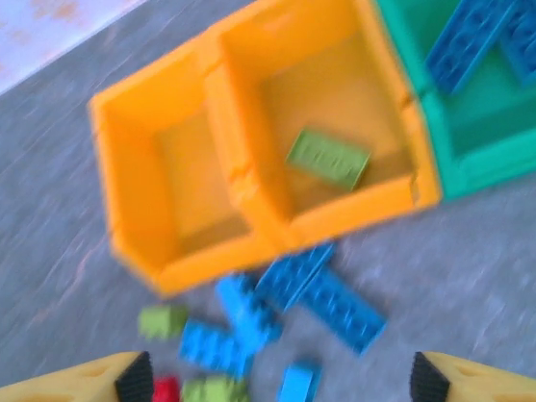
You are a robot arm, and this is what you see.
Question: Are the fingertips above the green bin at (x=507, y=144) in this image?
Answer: No

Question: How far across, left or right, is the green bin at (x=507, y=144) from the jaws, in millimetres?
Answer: Right: 142 mm

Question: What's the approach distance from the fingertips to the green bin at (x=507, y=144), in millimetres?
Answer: About 164 mm

